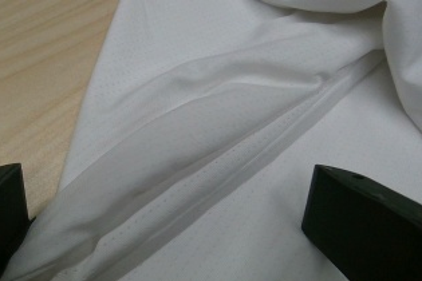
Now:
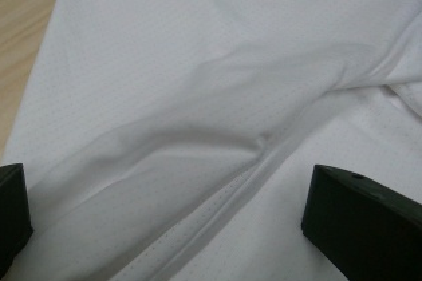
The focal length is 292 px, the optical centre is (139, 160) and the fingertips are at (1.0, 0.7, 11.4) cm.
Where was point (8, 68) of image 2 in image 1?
[82, 27]
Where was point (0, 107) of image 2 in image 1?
[75, 58]
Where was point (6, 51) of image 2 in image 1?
[79, 13]
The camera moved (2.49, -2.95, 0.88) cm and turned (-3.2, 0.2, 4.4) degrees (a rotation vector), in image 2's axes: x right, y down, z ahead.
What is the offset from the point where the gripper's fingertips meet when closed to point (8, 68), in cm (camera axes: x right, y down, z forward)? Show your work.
Match in image 1: (82, 27)
Lens distortion: small
Corrected for the turn = (82, 27) rotated by (3.2, -0.2, -4.4) degrees = (68, 12)
Disparity in x = 68 - 8 = 60 px
Pixels from centre = 68 - 139 = -71 px
Depth = (focal length * move right - pixels from centre * move ahead) / disparity = (292 * 2.49 - (-71) * 0.88) / 60 = (727.08 - (-62.48)) / 60 = 789.56 / 60 = 13.2 cm
Right of the camera = (x - centre x) * depth / focal length = (8 - 139) * 13.2 / 292 = -5.9 cm
Down from the camera = (y - centre y) * depth / focal length = (68 - 160) * 13.2 / 292 = -4.2 cm
Offset = (right, down, depth) - fingertips = (-5.9, -4.2, 13.2) - (1.0, 0.7, 11.4) = (-6.9, -4.9, 1.8) cm
Between the fingers? no
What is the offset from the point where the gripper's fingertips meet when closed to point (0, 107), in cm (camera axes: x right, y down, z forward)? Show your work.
Match in image 1: (75, 58)
Lens distortion: small
Corrected for the turn = (75, 58) rotated by (3.2, -0.2, -4.4) degrees = (64, 45)
Disparity in x = 64 - 0 = 64 px
Pixels from centre = 64 - 139 = -75 px
Depth = (focal length * move right - pixels from centre * move ahead) / disparity = (292 * 2.49 - (-75) * 0.88) / 64 = (727.08 - (-66)) / 64 = 793.08 / 64 = 12.4 cm
Right of the camera = (x - centre x) * depth / focal length = (0 - 139) * 12.4 / 292 = -5.9 cm
Down from the camera = (y - centre y) * depth / focal length = (107 - 160) * 12.4 / 292 = -2.3 cm
Offset = (right, down, depth) - fingertips = (-5.9, -2.3, 12.4) - (1.0, 0.7, 11.4) = (-6.9, -3.0, 1.0) cm
Between the fingers? no
